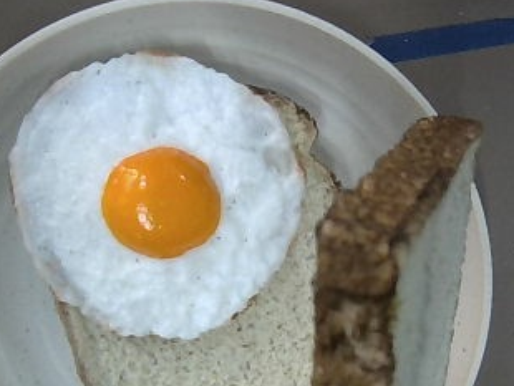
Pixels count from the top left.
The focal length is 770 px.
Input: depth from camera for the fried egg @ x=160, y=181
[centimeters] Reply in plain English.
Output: Along the camera's viewing axis, the fried egg @ x=160, y=181 is 23.9 cm out.
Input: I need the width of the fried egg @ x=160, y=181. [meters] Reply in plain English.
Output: A gripper closing on the fried egg @ x=160, y=181 needs an opening of about 0.092 m.
